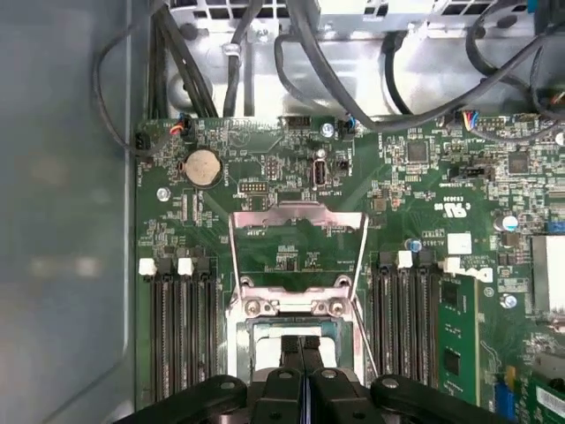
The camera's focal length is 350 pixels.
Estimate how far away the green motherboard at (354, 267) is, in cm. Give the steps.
True size ≈ 21.9 cm
Endpoints: (136, 264), (533, 271)
Apparent size = √((533 − 136)² + (271 − 264)²) = 397 px
Distance from the camera = focal length × true size ÷ apparent size = 350 × 21.9 ÷ 397 = 19.3 cm
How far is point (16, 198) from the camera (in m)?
0.111
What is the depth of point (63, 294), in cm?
13.8
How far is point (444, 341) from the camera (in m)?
0.182
